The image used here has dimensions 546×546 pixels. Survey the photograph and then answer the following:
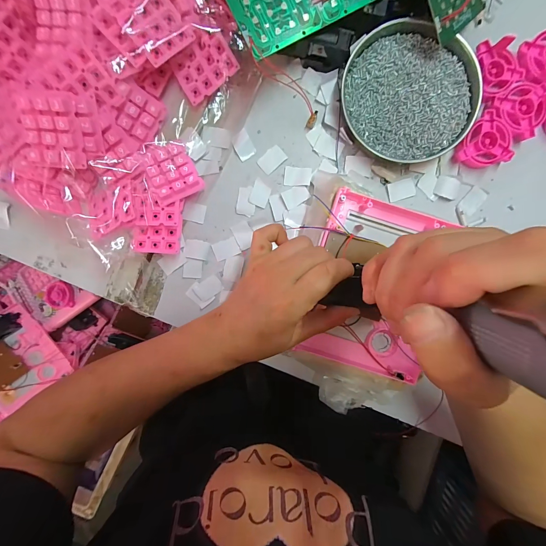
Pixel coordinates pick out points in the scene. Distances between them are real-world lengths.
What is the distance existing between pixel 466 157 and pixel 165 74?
323 mm

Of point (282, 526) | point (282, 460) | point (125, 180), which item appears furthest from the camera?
point (125, 180)

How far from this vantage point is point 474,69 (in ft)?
0.912

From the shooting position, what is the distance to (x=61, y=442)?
22.9 centimetres

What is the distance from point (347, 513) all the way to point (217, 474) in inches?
3.66

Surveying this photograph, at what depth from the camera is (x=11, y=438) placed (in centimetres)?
21.1

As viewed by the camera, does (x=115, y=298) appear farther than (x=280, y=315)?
Yes

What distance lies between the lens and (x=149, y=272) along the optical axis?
309 millimetres

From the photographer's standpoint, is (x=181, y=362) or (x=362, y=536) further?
(x=181, y=362)

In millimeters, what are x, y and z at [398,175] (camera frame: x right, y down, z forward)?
(137, -107, 303)

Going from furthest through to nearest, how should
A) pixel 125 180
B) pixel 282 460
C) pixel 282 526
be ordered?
pixel 125 180 → pixel 282 460 → pixel 282 526

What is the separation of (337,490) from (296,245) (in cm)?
18.6

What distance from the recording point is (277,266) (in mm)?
218

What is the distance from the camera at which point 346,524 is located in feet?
0.598

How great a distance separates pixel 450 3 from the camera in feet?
0.844

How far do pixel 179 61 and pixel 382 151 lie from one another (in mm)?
227

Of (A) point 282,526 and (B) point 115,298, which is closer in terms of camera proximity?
(A) point 282,526

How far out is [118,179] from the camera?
0.903 ft

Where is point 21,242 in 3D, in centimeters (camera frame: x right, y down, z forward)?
(-27.2, -3.3, 29.6)

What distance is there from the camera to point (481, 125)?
0.287 m

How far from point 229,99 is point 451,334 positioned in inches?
11.80

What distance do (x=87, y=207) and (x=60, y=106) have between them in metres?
0.091

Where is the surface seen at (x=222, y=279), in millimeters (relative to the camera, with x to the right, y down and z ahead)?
(-58, 7, 311)
